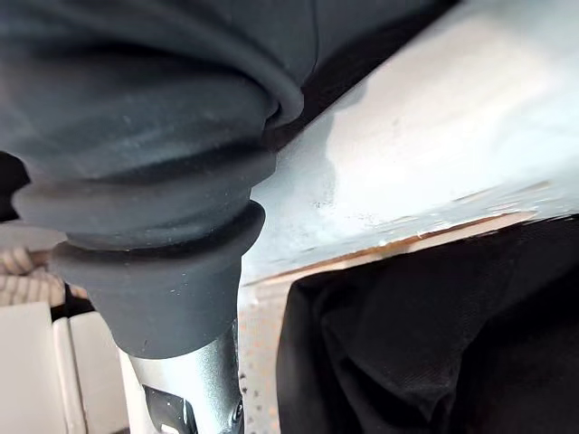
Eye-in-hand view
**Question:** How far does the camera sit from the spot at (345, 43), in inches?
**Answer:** 2

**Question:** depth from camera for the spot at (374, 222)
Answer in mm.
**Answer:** 84

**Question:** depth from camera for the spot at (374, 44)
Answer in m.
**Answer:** 0.06

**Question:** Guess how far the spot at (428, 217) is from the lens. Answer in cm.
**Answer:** 8

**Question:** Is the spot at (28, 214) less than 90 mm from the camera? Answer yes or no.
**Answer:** Yes

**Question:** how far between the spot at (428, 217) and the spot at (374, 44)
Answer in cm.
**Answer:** 5

